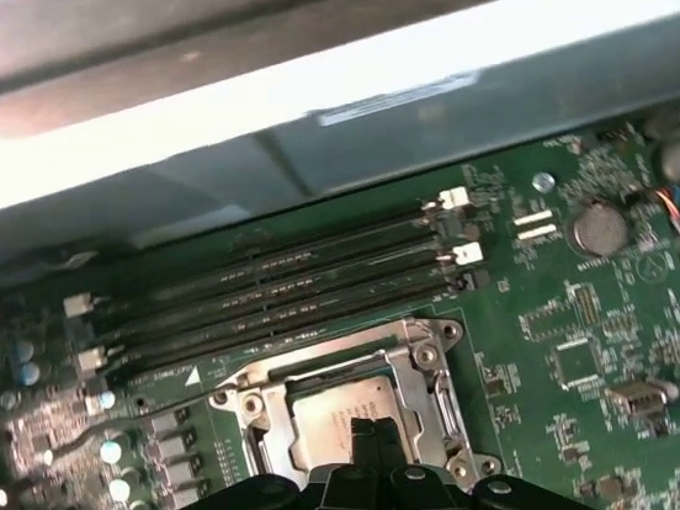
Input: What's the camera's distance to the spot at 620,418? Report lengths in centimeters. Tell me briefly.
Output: In camera coordinates, the spot at 620,418 has a depth of 19.1 centimeters.
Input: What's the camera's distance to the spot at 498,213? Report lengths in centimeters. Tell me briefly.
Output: In camera coordinates, the spot at 498,213 has a depth of 19.1 centimeters.
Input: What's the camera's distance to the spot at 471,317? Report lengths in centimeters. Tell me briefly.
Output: In camera coordinates, the spot at 471,317 has a depth of 19.2 centimeters.
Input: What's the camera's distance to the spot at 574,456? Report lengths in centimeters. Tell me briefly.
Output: In camera coordinates, the spot at 574,456 has a depth of 19.1 centimeters.
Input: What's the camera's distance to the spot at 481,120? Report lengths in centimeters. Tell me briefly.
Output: In camera coordinates, the spot at 481,120 has a depth of 13.1 centimeters.
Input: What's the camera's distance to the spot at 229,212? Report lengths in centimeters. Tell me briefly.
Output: In camera coordinates, the spot at 229,212 has a depth of 18.4 centimeters.
